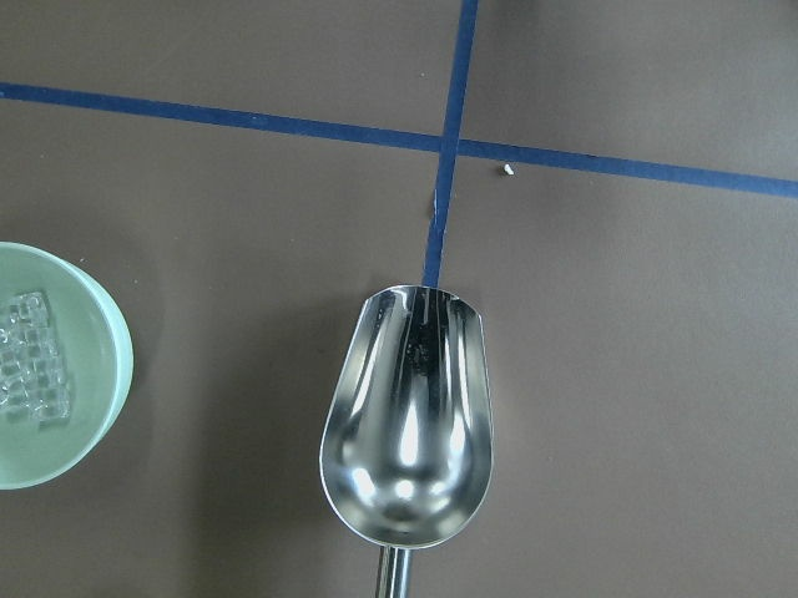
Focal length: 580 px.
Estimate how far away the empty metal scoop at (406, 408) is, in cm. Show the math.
Real size ≈ 16.8 cm
Edges: (406, 285), (406, 574)
Apparent size = 574 - 285 = 289 px
Distance = focal length × real size / apparent size = 580 × 16.8 / 289 = 33.7 cm
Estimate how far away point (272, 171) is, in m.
0.362
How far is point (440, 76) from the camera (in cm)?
35.6
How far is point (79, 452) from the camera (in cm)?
31.8
